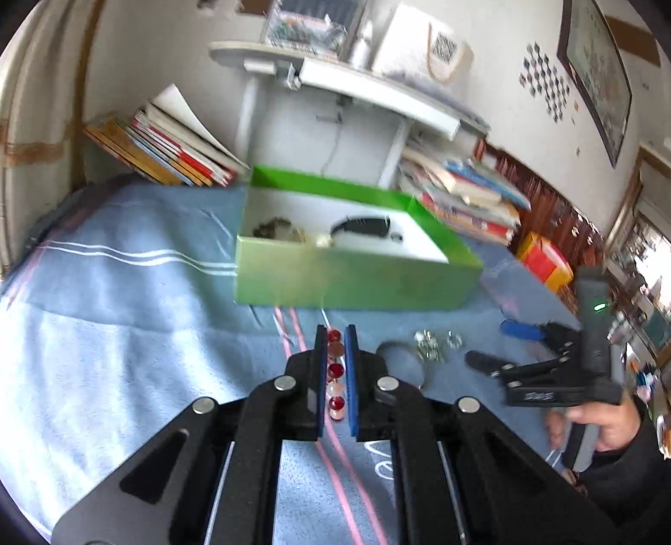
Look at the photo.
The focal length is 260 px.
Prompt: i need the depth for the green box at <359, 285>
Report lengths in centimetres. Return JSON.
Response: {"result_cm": 25.0}

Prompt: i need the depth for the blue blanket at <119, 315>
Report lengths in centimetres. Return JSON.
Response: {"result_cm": 17.4}

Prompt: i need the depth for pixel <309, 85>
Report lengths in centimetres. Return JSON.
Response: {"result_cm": 26.2}

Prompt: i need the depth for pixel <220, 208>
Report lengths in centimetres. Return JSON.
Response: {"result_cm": 36.4}

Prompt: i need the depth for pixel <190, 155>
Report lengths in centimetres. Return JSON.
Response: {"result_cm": 35.8}

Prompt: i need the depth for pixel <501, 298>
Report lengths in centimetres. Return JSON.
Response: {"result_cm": 38.5}

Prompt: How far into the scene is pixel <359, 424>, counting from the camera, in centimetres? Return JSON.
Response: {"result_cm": 6.1}

